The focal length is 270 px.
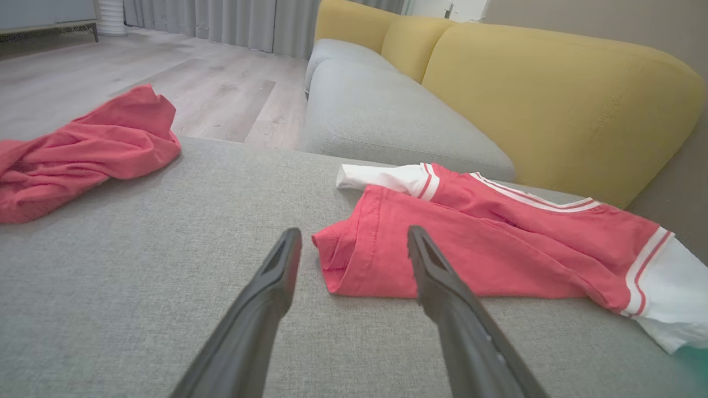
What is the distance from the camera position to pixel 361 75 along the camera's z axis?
1.15 metres

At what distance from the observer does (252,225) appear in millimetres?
254

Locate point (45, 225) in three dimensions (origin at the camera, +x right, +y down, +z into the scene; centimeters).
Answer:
(-25.2, 2.1, 20.8)

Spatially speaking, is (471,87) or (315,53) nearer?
(471,87)

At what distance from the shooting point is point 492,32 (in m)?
1.08

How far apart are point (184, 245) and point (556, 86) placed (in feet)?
2.96

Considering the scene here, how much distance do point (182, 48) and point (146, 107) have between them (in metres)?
2.92

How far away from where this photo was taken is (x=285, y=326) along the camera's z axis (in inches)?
7.18

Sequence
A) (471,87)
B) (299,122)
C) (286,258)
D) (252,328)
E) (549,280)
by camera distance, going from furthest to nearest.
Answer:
(299,122)
(471,87)
(549,280)
(286,258)
(252,328)

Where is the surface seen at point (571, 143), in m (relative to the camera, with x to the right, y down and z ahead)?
(0.530, -0.137, 0.662)

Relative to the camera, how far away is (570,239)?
0.29 meters

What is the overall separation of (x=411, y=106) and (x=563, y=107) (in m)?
0.40

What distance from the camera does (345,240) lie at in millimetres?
215

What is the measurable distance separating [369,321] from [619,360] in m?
0.22

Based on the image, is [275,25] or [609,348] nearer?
[609,348]

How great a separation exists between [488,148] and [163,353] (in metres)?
0.81

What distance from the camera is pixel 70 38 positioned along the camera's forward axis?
2.11 metres

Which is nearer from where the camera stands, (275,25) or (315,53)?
(315,53)

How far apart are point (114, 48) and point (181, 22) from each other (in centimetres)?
125.2

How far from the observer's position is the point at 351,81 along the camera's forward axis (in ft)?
3.33

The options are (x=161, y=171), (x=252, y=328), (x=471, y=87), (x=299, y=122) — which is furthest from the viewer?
(x=299, y=122)

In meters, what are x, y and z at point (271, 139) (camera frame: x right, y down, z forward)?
(-0.394, -0.282, 1.313)

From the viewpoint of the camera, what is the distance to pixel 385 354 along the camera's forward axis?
18.2 cm
